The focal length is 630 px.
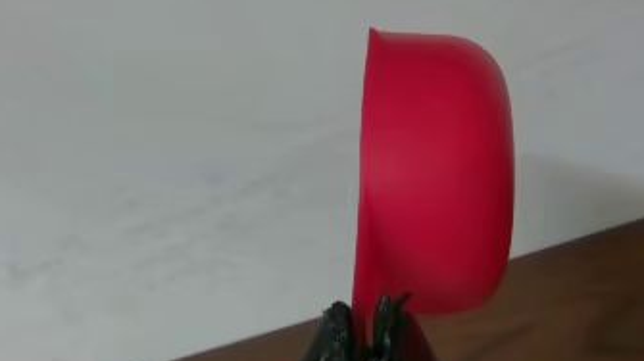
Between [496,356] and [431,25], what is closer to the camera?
[431,25]

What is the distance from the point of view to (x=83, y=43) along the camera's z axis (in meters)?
0.418

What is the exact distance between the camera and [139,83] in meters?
0.432

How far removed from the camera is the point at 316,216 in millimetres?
484

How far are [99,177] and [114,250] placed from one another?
71 mm

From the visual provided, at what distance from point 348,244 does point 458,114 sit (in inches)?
15.84

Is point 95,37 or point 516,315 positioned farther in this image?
point 516,315

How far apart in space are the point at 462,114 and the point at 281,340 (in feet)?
1.553

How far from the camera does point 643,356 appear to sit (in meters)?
0.379

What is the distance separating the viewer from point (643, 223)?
1.493ft

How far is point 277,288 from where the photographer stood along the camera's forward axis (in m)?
0.531

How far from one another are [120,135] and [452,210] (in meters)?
0.398

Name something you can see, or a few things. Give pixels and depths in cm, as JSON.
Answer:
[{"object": "red scoop", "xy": [435, 169], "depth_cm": 9.8}]

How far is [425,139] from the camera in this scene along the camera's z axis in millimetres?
99

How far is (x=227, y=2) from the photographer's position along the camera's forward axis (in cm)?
39.4

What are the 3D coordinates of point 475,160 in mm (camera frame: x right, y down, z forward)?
(25, -3, 98)

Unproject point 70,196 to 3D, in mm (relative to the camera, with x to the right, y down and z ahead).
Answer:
(-194, 12, 492)
